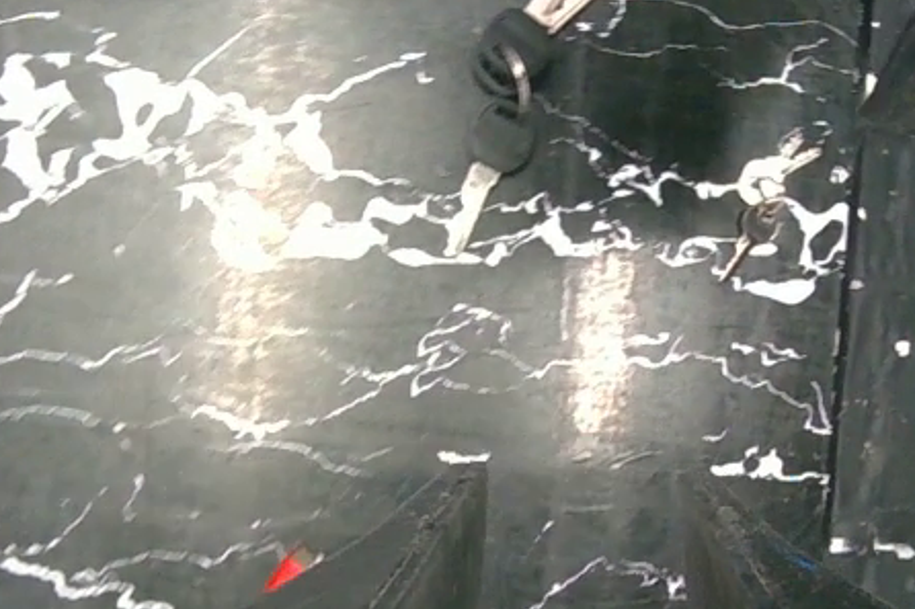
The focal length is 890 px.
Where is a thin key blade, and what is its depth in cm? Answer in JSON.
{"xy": [479, 179], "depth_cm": 29.4}
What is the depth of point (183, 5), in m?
0.28
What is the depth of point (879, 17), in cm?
33.0
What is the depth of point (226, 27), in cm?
27.9
